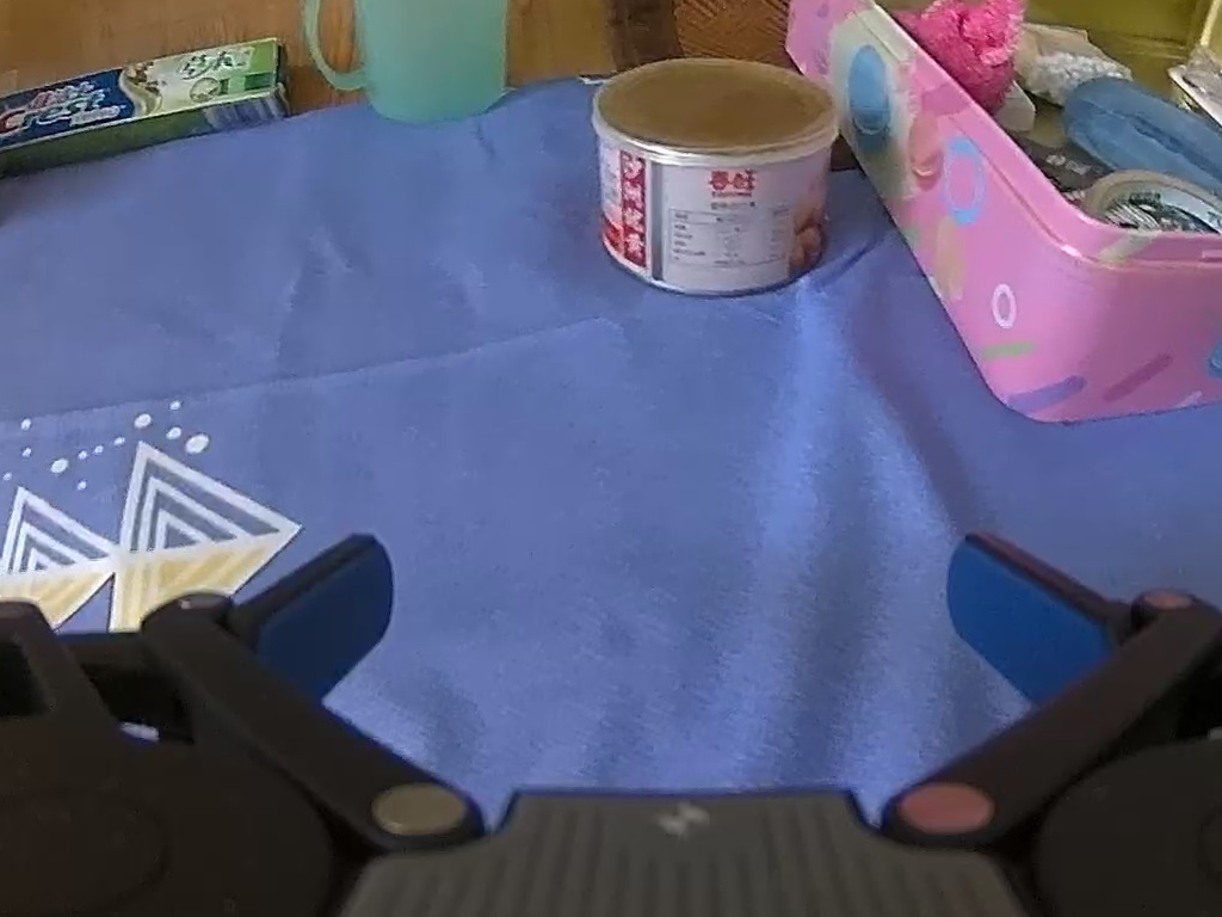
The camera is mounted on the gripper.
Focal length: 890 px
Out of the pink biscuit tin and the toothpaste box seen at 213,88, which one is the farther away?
The toothpaste box.

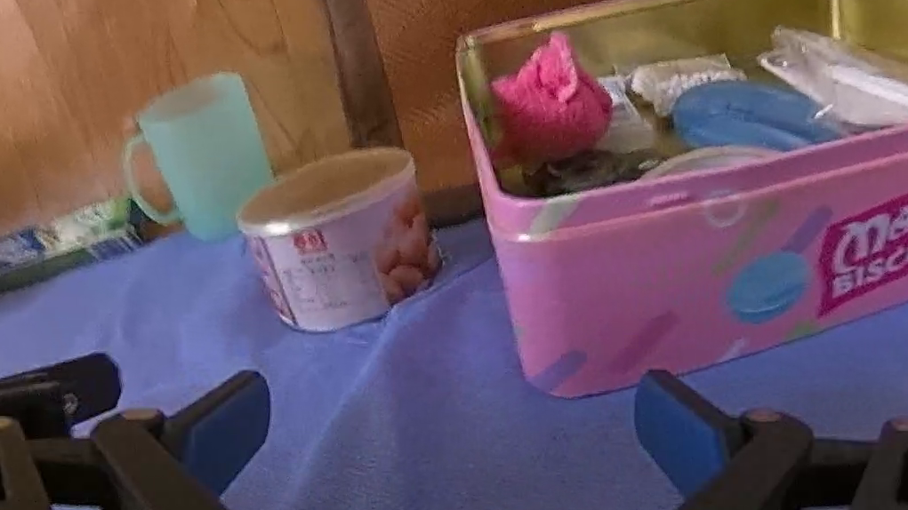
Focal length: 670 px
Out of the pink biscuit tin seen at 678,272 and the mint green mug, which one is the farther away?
The mint green mug.

